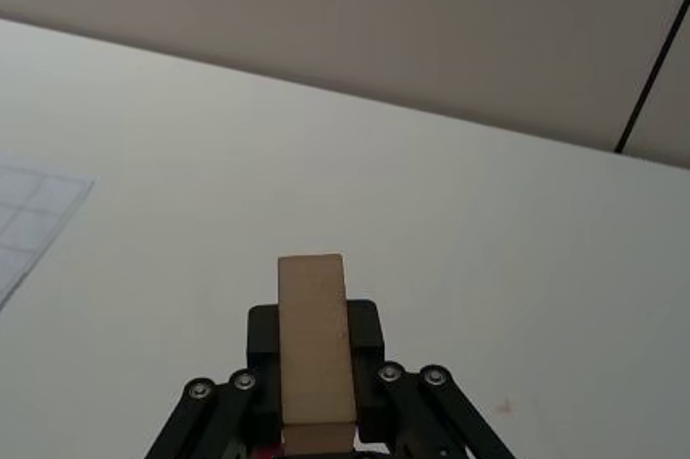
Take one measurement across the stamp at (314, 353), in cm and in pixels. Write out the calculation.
Actual size ≈ 1.6 cm
Endpoints: (280, 356), (349, 351)
Apparent size = √((349 − 280)² + (356 − 351)²) = 69 px
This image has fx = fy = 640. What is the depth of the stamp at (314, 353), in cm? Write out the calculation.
Distance from the camera = focal length × actual size / apparent size = 640 × 1.6 / 69 = 14.8 cm
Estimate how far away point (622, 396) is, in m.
0.288
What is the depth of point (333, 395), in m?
0.144
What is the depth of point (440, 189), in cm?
39.5
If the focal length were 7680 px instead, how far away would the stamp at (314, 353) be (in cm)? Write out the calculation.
Distance from the camera = focal length × actual size / apparent size = 7680 × 1.6 / 69 = 178.1 cm
